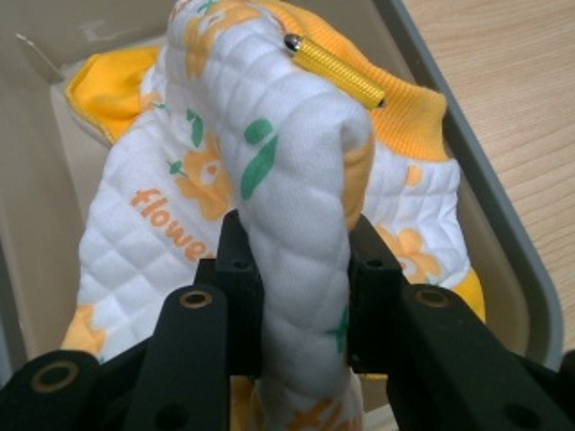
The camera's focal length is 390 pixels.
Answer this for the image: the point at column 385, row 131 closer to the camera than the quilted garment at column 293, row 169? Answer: No.
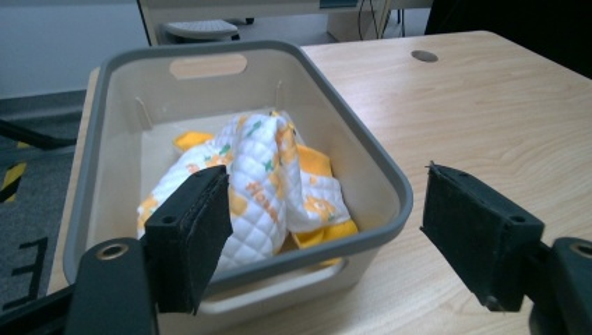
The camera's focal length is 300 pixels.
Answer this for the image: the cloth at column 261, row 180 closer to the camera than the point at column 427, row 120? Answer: Yes.
